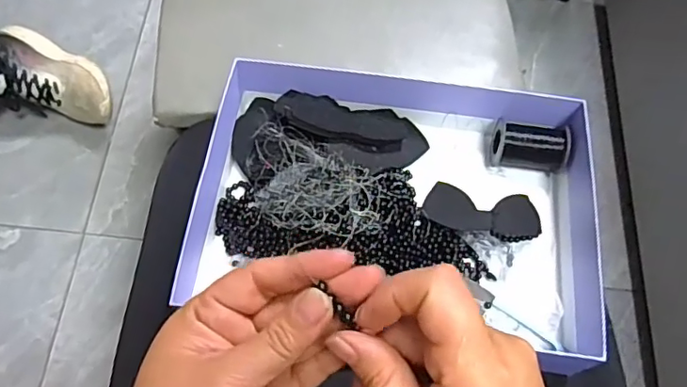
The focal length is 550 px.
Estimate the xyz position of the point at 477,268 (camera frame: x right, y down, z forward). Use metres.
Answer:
(0.108, 0.060, 0.442)

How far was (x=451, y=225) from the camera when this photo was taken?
1.472 ft

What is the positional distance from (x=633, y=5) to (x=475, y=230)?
0.794m

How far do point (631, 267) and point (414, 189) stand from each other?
0.640 m

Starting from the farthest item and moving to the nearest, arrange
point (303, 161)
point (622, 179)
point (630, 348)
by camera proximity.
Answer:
point (622, 179) > point (630, 348) > point (303, 161)

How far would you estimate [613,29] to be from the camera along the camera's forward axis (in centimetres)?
105.2

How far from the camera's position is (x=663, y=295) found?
2.756ft

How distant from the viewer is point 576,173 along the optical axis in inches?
17.47

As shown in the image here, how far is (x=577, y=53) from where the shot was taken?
1.097m

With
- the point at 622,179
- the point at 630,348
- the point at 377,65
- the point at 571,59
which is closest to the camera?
the point at 377,65

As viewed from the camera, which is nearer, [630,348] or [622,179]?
[630,348]

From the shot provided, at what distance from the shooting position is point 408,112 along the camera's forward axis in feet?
1.613

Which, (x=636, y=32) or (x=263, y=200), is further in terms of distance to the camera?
(x=636, y=32)

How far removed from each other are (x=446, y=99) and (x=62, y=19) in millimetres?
928

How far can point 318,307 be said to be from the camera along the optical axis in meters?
0.228

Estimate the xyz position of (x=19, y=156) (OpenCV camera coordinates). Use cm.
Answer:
(-57.7, -6.5, 99.6)

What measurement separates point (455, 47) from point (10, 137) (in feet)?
2.739

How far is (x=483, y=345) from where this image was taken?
20.2cm

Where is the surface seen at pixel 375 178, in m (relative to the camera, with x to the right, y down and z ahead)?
(0.026, -0.012, 0.448)

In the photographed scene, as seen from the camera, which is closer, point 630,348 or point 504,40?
point 504,40

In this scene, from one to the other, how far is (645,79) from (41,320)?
1.110 metres

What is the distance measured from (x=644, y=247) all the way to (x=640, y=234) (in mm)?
27

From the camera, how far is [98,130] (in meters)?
1.016
